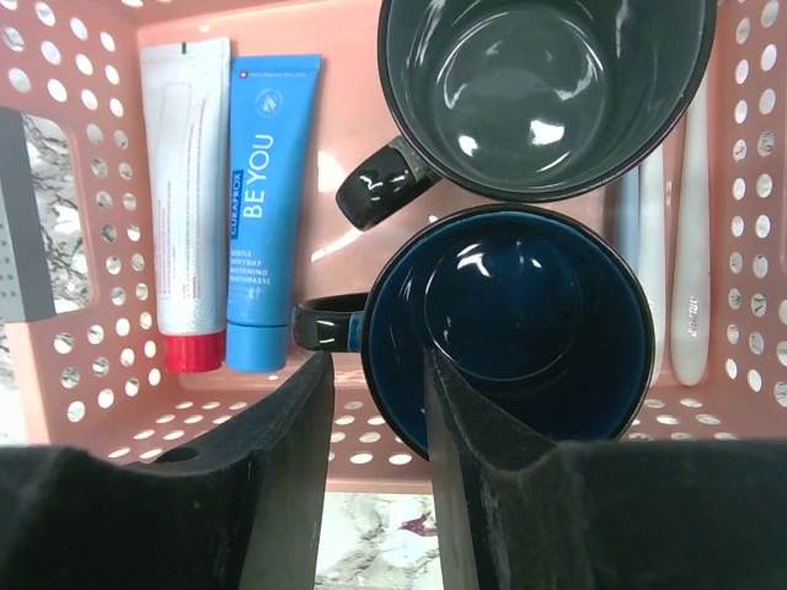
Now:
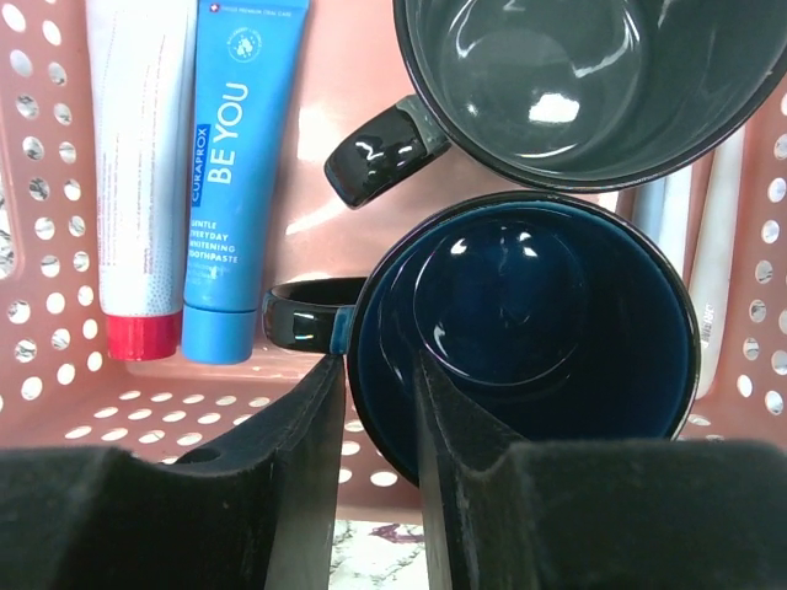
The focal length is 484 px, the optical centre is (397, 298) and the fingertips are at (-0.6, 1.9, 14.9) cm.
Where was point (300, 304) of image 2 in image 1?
[322, 312]
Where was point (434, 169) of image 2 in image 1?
[432, 194]
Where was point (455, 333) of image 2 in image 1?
[463, 334]
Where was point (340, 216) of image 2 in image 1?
[356, 241]
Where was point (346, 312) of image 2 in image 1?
[358, 317]
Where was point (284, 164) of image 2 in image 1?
[306, 199]
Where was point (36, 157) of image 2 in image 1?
[106, 208]
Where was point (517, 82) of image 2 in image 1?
[501, 114]
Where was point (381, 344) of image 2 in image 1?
[394, 345]
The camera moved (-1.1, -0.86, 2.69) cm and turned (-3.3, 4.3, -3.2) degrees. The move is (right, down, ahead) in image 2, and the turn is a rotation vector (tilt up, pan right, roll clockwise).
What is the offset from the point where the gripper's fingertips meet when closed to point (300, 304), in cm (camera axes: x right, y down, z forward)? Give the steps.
In image 1: (322, 312)
Lens distortion: small
Without the rotation = (322, 312) rotated by (3.3, -4.3, 3.2) degrees = (284, 279)
Parallax in y = 279 − 304 = -25 px
Pixels from centre = 279 − 298 = -19 px
Depth = (focal length × move down − pixels from centre × move ahead) / parallax = (484 × (-0.86) − (-19) × 2.69) / (-25) = (-416.24 − (-51.11)) / (-25) = -365.13 / (-25) = 14.6 cm
Right of the camera = (x − centre x) × depth / focal length = (300 − 397) × 14.6 / 484 = -2.9 cm
Down from the camera = (y − centre y) × depth / focal length = (304 − 298) × 14.6 / 484 = 0.2 cm
From the fingertips = (right, down, depth) − fingertips = (-2.9, 0.2, 14.6) − (-0.6, 1.9, 14.9) = (-2.3, -1.7, -0.3) cm
Is that point where the fingertips would close? maybe
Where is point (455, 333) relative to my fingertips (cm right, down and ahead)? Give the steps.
In image 1: (463, 334)
Lens distortion: small
Without the rotation = (463, 334) rotated by (3.3, -4.3, 3.2) degrees = (425, 308)
Parallax in x = 425 − 455 = -30 px
Pixels from centre = 425 − 397 = 28 px
Depth = (focal length × move right − pixels from centre × move ahead) / parallax = (484 × (-1.1) − 28 × 2.69) / (-30) = (-532.4 − 75.32) / (-30) = -607.72 / (-30) = 20.3 cm
Right of the camera = (x − centre x) × depth / focal length = (455 − 397) × 20.3 / 484 = 2.4 cm
Down from the camera = (y − centre y) × depth / focal length = (333 − 298) × 20.3 / 484 = 1.5 cm
From the fingertips = (right, down, depth) − fingertips = (2.4, 1.5, 20.3) − (-0.6, 1.9, 14.9) = (3.0, -0.4, 5.4) cm
Is that point where the fingertips would close? no
